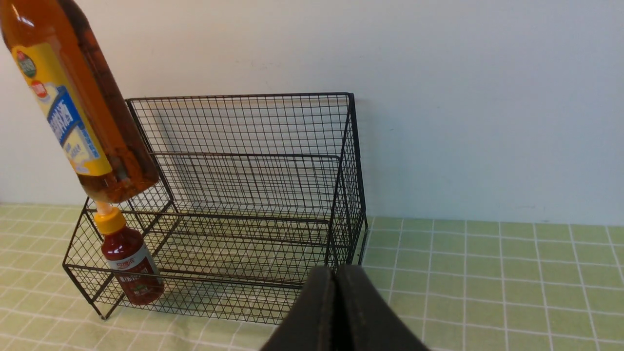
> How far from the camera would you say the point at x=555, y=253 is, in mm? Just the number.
612
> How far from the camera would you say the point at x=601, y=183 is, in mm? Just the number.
603
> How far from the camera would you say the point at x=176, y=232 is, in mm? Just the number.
795
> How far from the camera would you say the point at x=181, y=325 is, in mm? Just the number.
629
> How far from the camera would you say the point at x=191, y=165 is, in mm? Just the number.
771
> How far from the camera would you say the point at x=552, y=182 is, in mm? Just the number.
620
